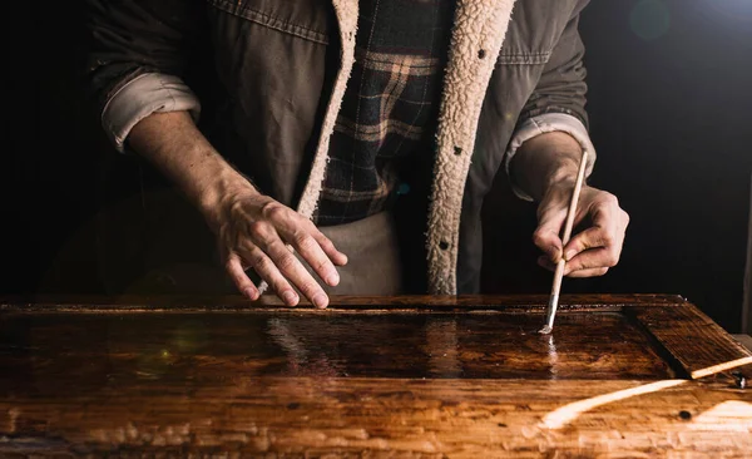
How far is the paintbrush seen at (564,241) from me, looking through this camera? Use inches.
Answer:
48.9 in
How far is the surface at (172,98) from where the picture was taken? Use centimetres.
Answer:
136.4 cm
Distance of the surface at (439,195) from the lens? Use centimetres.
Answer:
145.7 cm
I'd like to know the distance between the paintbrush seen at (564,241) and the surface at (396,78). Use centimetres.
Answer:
29.4 cm
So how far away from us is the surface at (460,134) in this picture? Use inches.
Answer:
55.7 in
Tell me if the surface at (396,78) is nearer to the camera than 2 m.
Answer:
yes
